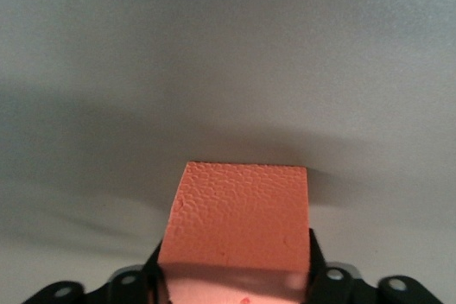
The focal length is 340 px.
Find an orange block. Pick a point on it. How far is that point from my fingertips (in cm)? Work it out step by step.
Where the fingertips would meet: pixel (241, 244), depth: about 16.4 cm
Orange block: pixel (232, 260), depth: about 12.0 cm
Ahead = object depth - fingertip depth = 12.0 - 16.4 = -4.4 cm
Right of the fingertips: about 0.0 cm
Down from the fingertips: about -1.0 cm
Straight-line distance = sqrt(ahead^2 + right^2 + down^2) = sqrt((-4.4)^2 + 0.0^2 + (-1.0)^2) = 4.5 cm
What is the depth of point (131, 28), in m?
0.13
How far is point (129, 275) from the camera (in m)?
0.12
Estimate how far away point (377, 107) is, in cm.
14.4
